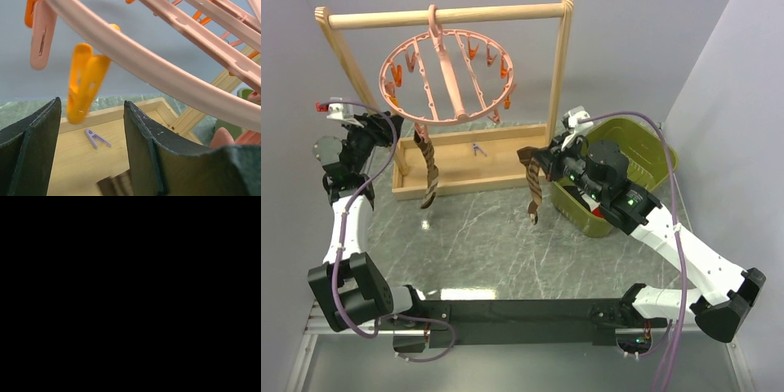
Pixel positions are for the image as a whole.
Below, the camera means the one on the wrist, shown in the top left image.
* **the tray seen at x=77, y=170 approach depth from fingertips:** 56 millimetres
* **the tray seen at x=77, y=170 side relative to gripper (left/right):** left
